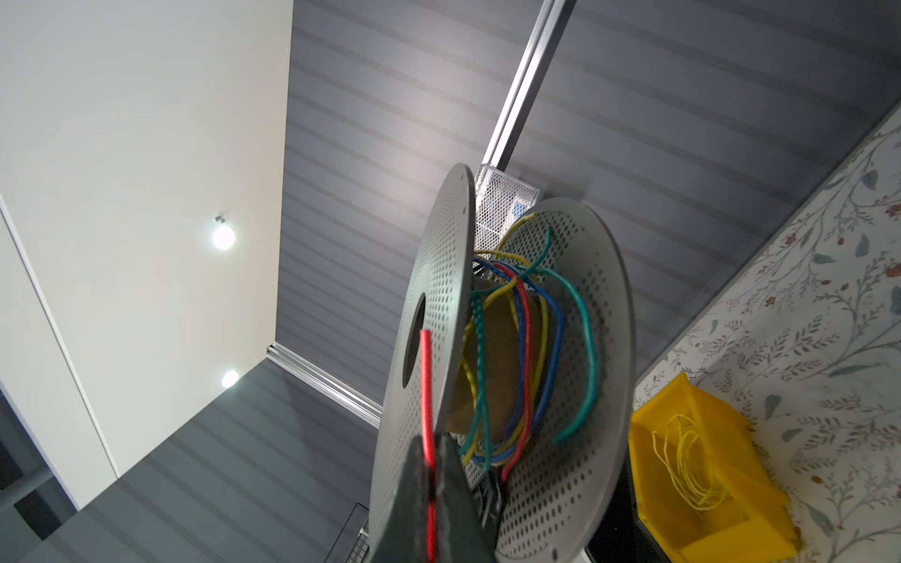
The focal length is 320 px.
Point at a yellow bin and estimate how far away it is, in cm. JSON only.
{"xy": [743, 532], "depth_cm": 30.5}
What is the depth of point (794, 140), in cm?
46.0
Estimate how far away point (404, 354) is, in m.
0.227
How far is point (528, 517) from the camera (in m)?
0.146
